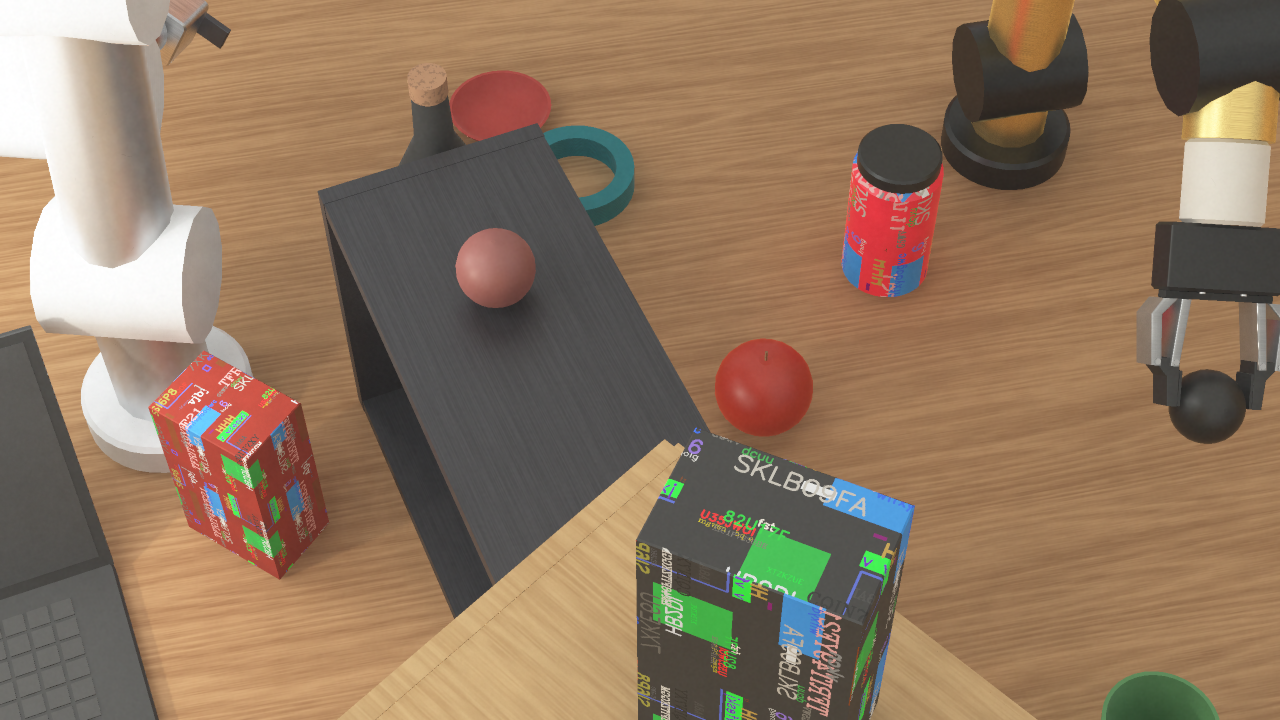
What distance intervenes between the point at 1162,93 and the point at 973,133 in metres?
0.343

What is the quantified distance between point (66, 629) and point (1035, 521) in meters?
0.779

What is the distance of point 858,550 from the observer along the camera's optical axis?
786mm

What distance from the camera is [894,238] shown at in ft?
5.507

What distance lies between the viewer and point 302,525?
1563mm

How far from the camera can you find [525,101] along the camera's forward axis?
189.4 centimetres

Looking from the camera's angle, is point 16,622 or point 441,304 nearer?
point 441,304

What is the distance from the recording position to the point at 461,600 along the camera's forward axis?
5.054 feet

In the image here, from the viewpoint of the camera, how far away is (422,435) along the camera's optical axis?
1.639 m

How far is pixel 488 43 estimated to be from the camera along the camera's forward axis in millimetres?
1953

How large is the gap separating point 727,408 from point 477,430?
336mm

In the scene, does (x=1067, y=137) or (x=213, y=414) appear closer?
(x=213, y=414)

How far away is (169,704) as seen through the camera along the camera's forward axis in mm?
1502

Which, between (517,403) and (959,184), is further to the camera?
(959,184)

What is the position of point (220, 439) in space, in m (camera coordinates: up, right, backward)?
(-0.059, -0.311, -1.452)

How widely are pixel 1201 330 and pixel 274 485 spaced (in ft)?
2.676

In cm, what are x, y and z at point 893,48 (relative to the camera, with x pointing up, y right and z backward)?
(31.0, 25.2, -194.6)
